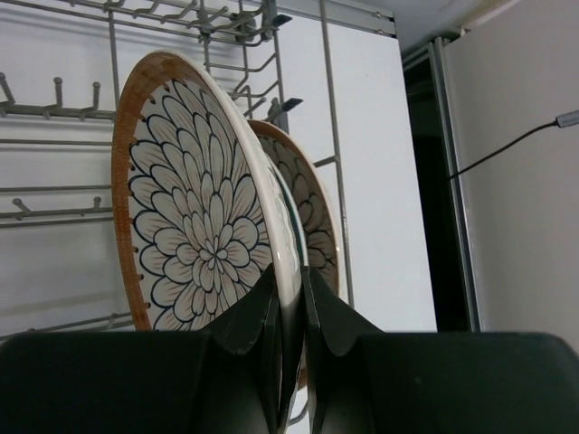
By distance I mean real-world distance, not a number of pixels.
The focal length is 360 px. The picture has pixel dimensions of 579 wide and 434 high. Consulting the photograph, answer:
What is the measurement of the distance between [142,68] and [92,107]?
0.552 ft

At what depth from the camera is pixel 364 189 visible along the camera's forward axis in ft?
1.679

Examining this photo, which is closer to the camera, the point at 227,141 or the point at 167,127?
the point at 227,141

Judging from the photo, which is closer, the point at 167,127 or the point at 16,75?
the point at 167,127

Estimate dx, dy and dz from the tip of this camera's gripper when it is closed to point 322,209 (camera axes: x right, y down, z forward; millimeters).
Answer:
(18, -28, 55)

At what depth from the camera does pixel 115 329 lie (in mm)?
404

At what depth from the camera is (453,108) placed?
0.724 meters

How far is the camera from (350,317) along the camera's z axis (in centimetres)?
8.8

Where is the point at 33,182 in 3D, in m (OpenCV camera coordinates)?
(-0.226, -0.034, 0.304)

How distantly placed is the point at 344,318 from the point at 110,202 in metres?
0.315

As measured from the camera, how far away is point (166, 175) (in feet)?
0.728

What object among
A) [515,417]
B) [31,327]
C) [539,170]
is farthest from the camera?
[539,170]

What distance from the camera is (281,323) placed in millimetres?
103

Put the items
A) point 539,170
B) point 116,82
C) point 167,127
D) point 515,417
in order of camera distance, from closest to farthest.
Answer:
1. point 515,417
2. point 167,127
3. point 116,82
4. point 539,170

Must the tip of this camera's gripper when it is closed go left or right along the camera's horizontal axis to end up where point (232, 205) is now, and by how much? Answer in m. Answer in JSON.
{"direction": "left", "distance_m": 0.029}

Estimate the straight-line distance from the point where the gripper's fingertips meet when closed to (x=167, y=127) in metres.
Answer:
0.117

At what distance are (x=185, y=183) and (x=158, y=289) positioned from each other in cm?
8.1

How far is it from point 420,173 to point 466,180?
101 mm

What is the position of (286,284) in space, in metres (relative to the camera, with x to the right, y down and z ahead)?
(-0.003, 0.019, 0.106)

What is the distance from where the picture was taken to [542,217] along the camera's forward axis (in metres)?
0.603

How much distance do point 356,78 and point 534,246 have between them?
16.78 inches

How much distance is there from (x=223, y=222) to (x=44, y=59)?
0.865 feet

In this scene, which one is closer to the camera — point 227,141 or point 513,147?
point 227,141

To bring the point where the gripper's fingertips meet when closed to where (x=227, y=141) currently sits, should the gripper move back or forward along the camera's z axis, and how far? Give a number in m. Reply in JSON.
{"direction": "forward", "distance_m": 0.021}

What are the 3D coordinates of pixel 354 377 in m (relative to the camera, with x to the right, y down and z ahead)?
(0.007, 0.019, 0.043)

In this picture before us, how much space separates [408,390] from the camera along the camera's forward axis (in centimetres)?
3.0

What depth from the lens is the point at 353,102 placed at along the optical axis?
51.5 cm
